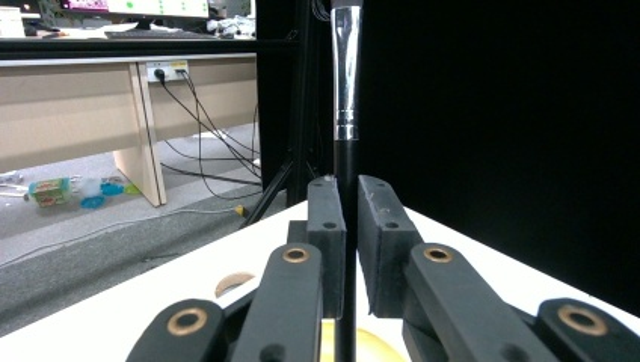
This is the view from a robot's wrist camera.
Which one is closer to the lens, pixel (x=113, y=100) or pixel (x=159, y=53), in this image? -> pixel (x=159, y=53)
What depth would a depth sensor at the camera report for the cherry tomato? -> not in frame
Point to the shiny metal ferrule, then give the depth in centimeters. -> (x=344, y=77), 9 cm
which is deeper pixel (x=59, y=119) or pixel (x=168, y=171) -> pixel (x=168, y=171)
